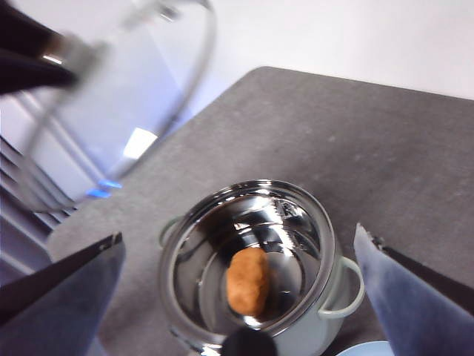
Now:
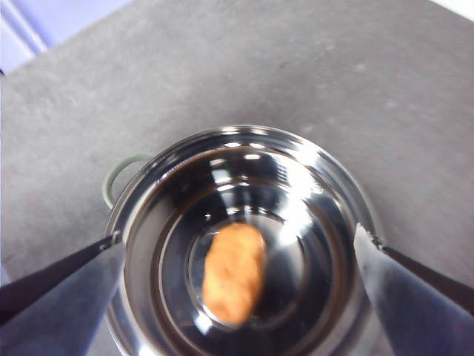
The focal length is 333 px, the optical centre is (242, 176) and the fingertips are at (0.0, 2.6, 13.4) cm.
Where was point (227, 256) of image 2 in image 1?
[240, 265]
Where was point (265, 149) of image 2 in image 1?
[248, 195]
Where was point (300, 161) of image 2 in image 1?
[267, 195]
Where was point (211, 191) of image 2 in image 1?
[235, 236]
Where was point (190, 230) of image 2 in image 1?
[223, 262]
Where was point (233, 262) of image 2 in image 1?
[244, 268]
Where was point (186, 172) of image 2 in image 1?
[212, 224]
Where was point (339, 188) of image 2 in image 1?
[300, 202]
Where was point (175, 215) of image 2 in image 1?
[211, 253]
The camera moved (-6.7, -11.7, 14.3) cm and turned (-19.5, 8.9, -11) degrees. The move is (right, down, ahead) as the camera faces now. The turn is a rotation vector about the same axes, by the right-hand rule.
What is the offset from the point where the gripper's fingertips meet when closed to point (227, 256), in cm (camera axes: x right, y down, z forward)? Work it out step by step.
Match in image 1: (240, 265)
Lens distortion: small
Corrected for the turn = (240, 265) rotated by (19.5, -8.9, 11) degrees = (183, 144)
Disparity in y = 144 − 256 = -112 px
Pixels from centre = 144 − 176 = -32 px
Depth = (focal length × move down − pixels from centre × move ahead) / disparity = (333 × (-11.7) − (-32) × 14.3) / (-112) = (-3896.1 − (-457.6)) / (-112) = -3438.5 / (-112) = 30.7 cm
Right of the camera = (x − centre x) × depth / focal length = (227 − 242) × 30.7 / 333 = -1.4 cm
Down from the camera = (y − centre y) × depth / focal length = (256 − 176) × 30.7 / 333 = 7.4 cm
From the fingertips = (right, down, depth) − fingertips = (-1.4, 7.4, 30.7) − (0.0, 2.6, 13.4) = (-1.4, 4.8, 17.3) cm
Between the fingers? no
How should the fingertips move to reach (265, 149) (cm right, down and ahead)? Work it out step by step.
Match in image 1: (248, 195)
Lens distortion: small
Corrected for the turn = (248, 195) rotated by (19.5, -8.9, 11) degrees = (202, 75)
Disparity in y = 75 − 149 = -74 px
Pixels from centre = 75 − 176 = -101 px
Depth = (focal length × move down − pixels from centre × move ahead) / disparity = (333 × (-11.7) − (-101) × 14.3) / (-74) = (-3896.1 − (-1444.3)) / (-74) = -2451.8 / (-74) = 33.1 cm
Right of the camera = (x − centre x) × depth / focal length = (265 − 242) × 33.1 / 333 = 2.3 cm
Down from the camera = (y − centre y) × depth / focal length = (149 − 176) × 33.1 / 333 = -2.7 cm
From the fingertips = (right, down, depth) − fingertips = (2.3, -2.7, 33.1) − (0.0, 2.6, 13.4) = (2.3, -5.3, 19.7) cm
Between the fingers? no
